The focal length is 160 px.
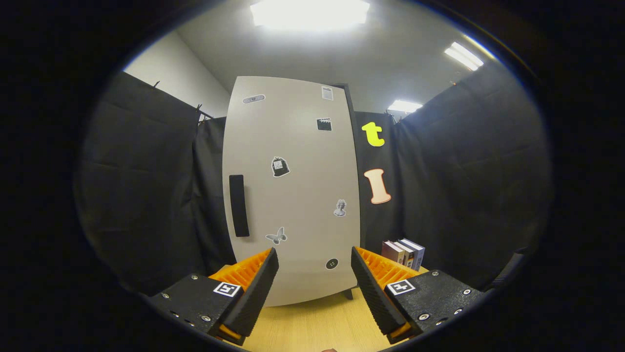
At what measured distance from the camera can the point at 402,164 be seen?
1.366m

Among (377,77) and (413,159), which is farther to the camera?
(377,77)

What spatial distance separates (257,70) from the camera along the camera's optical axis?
66.34 inches

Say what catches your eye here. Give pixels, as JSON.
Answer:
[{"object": "pale wooden bench", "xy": [317, 328]}, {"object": "butterfly", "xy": [277, 236]}, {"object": "cabinet", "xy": [293, 195]}]

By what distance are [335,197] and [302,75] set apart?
250.7 cm

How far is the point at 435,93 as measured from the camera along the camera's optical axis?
1.904 meters

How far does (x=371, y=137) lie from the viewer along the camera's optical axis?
4.844 ft

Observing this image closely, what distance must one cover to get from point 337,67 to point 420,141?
1716mm

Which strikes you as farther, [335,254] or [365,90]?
[365,90]

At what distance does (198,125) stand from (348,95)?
1.424m

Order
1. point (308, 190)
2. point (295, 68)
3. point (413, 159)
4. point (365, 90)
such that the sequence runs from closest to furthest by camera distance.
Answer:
1. point (308, 190)
2. point (413, 159)
3. point (295, 68)
4. point (365, 90)

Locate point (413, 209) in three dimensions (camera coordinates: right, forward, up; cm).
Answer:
(84.7, 120.6, -27.3)

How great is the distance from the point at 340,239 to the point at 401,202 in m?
1.204

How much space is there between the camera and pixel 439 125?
918mm

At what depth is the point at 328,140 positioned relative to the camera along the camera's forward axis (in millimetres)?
392

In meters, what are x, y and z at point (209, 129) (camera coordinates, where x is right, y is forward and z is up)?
(-0.970, 1.142, 0.551)

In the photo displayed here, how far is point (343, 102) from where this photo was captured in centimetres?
42.8

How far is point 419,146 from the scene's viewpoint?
3.966ft
